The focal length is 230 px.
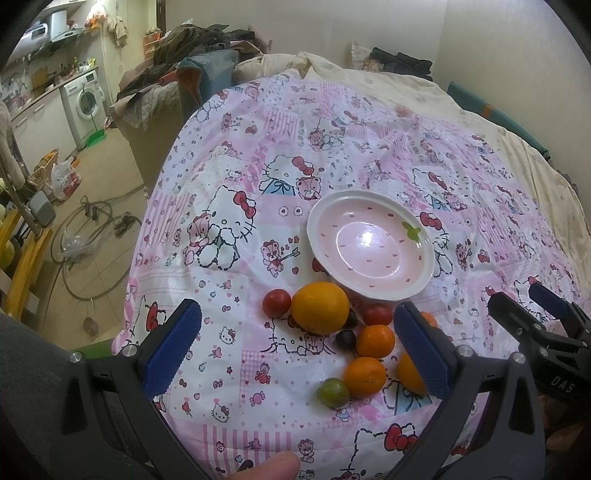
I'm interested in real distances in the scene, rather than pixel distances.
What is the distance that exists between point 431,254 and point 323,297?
197 millimetres

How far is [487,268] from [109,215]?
152.9cm

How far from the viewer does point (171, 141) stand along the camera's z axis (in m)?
0.654

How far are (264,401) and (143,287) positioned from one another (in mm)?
219

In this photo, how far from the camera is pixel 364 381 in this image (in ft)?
0.578

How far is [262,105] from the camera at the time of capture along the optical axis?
515mm

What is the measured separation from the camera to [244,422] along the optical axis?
0.154 m

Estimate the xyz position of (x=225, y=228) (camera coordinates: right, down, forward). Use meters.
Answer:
(-0.094, -0.012, 0.288)

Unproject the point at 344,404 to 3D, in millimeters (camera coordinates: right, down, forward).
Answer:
(46, 162, 173)

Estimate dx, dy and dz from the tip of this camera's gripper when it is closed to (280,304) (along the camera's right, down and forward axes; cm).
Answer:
(-1.7, 3.5, 10.2)

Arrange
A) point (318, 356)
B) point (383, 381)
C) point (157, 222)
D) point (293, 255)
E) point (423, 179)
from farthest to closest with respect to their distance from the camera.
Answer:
point (423, 179) → point (157, 222) → point (293, 255) → point (318, 356) → point (383, 381)

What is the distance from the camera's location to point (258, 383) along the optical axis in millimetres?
185

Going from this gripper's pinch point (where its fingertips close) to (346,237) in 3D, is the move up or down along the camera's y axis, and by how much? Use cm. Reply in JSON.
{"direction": "up", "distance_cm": 3.4}

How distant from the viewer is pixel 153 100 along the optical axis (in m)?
0.539

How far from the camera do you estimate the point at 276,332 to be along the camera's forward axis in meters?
0.225

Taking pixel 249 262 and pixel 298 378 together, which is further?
pixel 249 262

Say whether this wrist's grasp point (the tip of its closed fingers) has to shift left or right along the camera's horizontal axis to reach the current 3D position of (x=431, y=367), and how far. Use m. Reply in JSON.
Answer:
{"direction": "right", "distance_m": 0.050}

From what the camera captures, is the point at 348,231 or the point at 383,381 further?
the point at 348,231

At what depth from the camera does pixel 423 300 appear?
26.9 centimetres

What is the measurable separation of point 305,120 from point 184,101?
31.5 cm

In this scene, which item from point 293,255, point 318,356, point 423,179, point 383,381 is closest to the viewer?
point 383,381

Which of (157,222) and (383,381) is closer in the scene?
(383,381)

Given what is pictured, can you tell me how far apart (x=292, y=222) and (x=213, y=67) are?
1.411ft

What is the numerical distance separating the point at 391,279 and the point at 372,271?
0.029m

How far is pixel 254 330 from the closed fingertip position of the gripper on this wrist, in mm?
117

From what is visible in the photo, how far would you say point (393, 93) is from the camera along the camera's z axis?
0.942m

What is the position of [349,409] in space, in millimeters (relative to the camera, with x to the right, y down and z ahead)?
(52, 170, 174)
